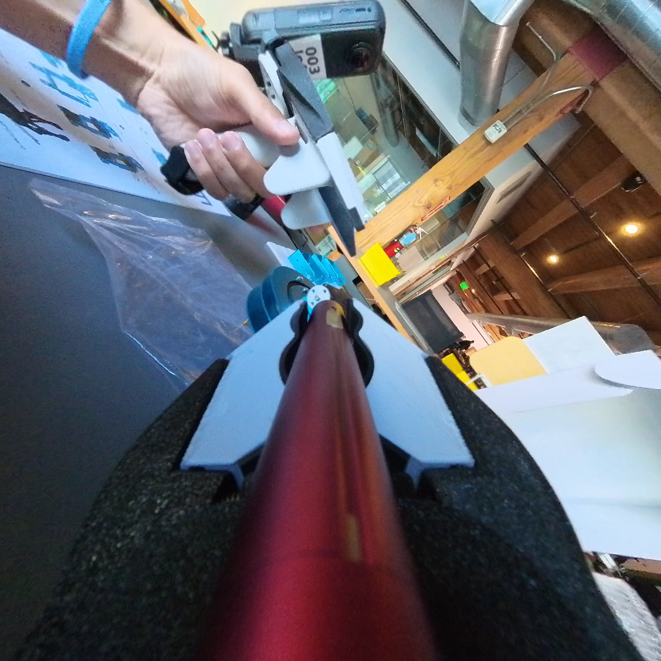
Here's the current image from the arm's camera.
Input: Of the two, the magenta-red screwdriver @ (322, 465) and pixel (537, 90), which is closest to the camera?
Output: The magenta-red screwdriver @ (322, 465).
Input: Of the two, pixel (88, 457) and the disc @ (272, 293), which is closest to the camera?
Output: Pixel (88, 457).
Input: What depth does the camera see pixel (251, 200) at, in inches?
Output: 9.6 inches.
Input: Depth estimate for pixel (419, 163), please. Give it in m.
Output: 4.191 meters.
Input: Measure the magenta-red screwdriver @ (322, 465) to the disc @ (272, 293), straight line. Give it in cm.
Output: 17.0 centimeters.
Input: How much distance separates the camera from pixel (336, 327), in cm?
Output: 11.0 centimeters.
